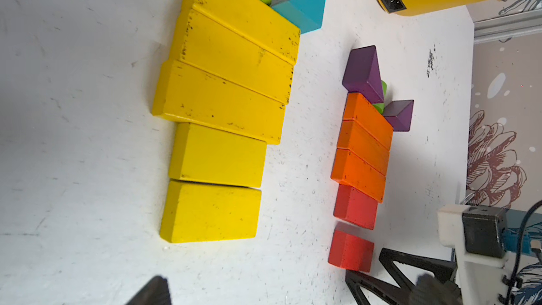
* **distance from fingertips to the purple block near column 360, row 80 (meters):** 0.226
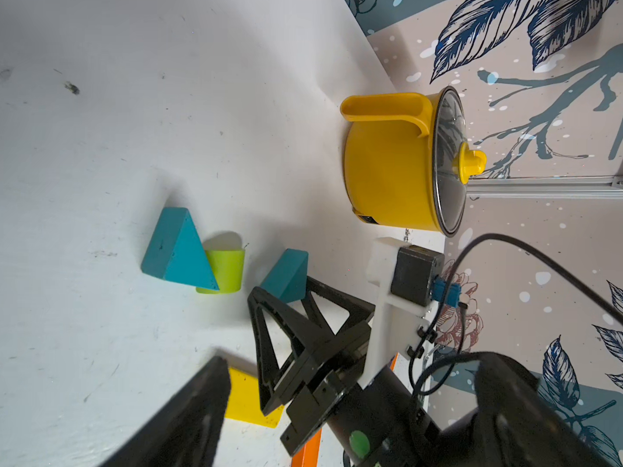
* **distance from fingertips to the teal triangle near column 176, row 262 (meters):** 0.134
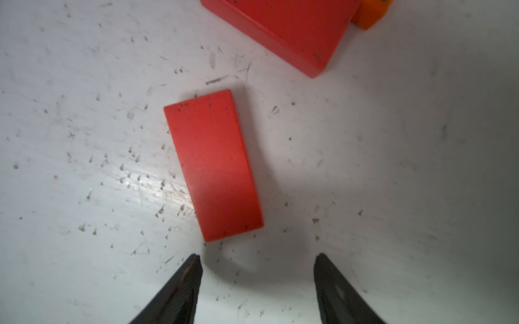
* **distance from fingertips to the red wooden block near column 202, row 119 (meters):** 0.073
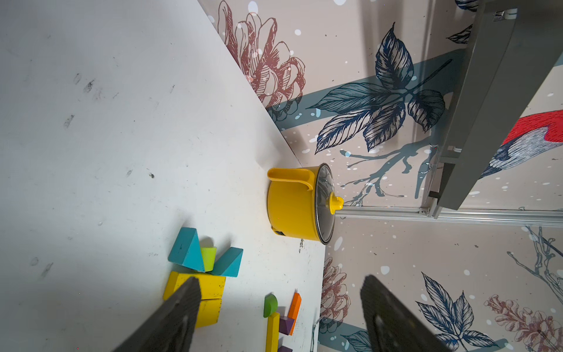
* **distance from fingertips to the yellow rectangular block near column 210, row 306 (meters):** 0.250
